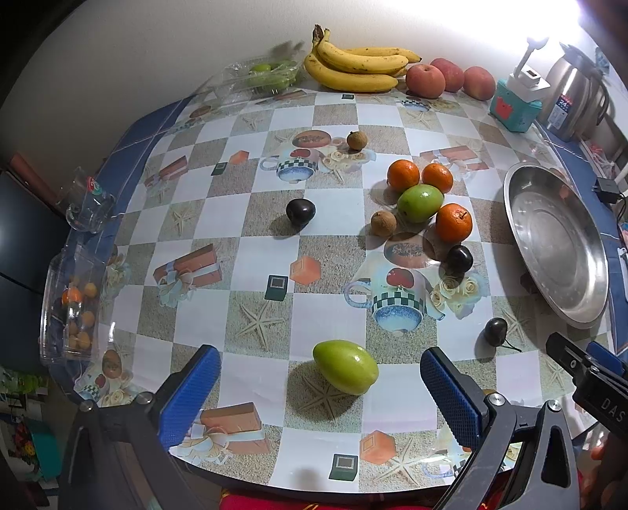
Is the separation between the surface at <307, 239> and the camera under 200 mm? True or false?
False.
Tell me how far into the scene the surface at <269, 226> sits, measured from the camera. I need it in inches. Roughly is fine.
Around 10 in.
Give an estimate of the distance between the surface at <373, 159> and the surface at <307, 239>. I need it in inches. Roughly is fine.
It comes to 5 in.
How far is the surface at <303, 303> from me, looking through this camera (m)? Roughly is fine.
Roughly 0.22 m from the viewpoint.
